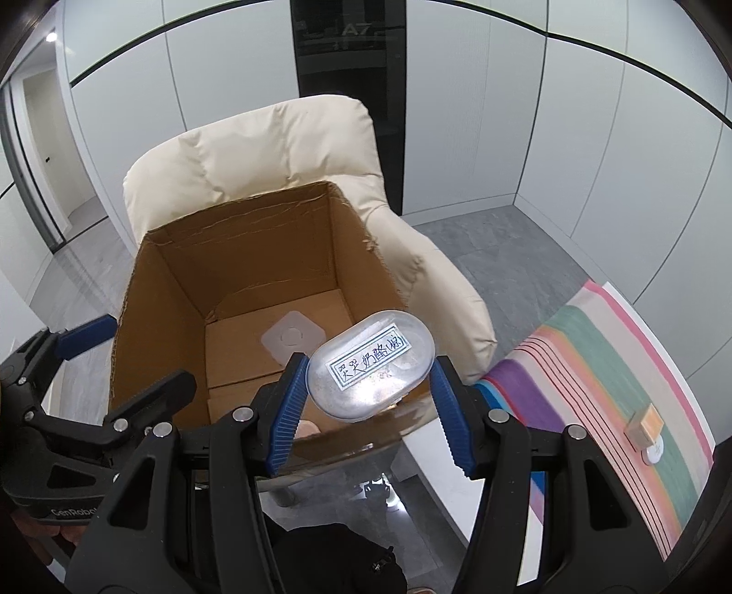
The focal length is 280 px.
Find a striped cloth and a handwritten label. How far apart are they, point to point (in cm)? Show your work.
Striped cloth: at (593, 366), depth ≈ 33.5 cm
Handwritten label: at (390, 343), depth ≈ 11.5 cm
Gap across the image ≈ 37.4 cm
Depth gap = 33.5 - 11.5 = 22.0 cm
Total distance = sqrt(gap across the image^2 + depth gap^2) = sqrt(37.4^2 + 22.0^2) = 43.4 cm
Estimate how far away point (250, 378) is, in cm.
39.4
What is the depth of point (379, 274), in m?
0.264
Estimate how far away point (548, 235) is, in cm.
126.4
